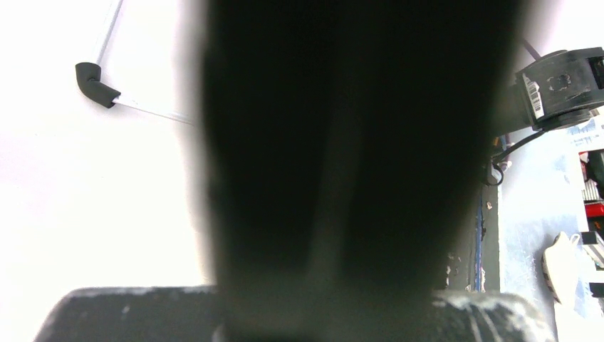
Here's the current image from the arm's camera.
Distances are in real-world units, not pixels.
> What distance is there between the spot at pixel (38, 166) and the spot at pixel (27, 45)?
59 millimetres
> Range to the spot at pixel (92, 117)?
155 millimetres
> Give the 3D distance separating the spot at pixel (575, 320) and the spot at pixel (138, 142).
617 millimetres
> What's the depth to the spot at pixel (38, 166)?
139 millimetres
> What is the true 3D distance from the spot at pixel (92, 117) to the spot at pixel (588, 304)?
689 millimetres
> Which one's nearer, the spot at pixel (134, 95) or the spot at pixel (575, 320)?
The spot at pixel (134, 95)
